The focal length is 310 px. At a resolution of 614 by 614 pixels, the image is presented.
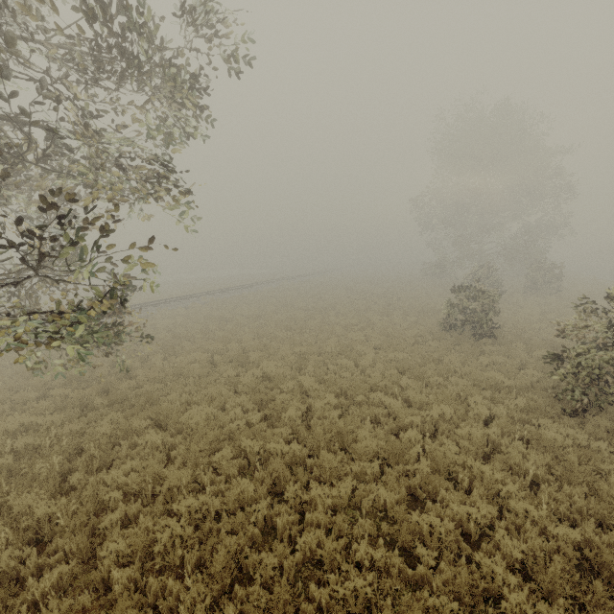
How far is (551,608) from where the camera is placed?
12.7 ft

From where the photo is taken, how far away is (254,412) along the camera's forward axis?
9.12m

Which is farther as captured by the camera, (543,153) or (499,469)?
(543,153)

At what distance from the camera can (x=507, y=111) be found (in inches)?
1198

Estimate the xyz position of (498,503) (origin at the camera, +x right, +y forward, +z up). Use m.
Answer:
(3.77, 6.04, -3.86)

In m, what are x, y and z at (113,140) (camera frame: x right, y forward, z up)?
(-3.89, 6.18, 3.35)

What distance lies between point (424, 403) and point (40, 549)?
932 centimetres

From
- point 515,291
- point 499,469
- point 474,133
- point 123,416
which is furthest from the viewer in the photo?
point 474,133

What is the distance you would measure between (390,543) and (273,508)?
7.05ft

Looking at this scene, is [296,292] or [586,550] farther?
[296,292]

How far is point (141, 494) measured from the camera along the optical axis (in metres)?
6.69

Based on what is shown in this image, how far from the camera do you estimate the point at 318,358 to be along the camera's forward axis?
1304 cm

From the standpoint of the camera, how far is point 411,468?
6.57m

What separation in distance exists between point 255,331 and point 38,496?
12.2m

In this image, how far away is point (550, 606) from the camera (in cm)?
421

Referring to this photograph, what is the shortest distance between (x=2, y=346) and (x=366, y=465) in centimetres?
2108

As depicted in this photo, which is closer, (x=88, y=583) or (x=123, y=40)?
(x=88, y=583)

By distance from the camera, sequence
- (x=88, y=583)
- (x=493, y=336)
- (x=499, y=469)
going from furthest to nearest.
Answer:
(x=493, y=336) → (x=499, y=469) → (x=88, y=583)

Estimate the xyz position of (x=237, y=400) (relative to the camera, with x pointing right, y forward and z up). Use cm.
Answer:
(-226, 995, -303)

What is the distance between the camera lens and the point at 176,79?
244 inches

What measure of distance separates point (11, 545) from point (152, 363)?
9.16 m

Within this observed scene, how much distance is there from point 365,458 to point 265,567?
10.4ft

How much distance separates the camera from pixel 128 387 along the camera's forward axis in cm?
1155
